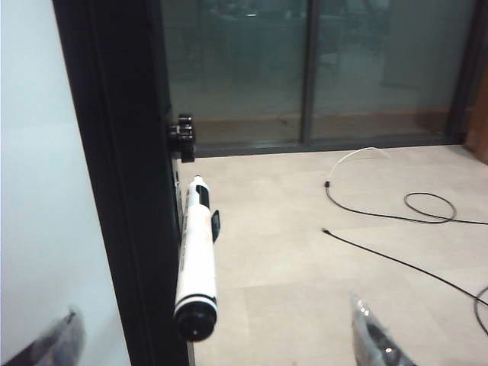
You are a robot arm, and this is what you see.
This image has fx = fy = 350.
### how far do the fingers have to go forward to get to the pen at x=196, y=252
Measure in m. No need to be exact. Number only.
0.05

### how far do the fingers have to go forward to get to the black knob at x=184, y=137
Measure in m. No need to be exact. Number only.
0.08

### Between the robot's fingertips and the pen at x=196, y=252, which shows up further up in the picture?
The pen at x=196, y=252.

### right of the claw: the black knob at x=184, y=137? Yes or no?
No.

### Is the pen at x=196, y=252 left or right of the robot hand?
left

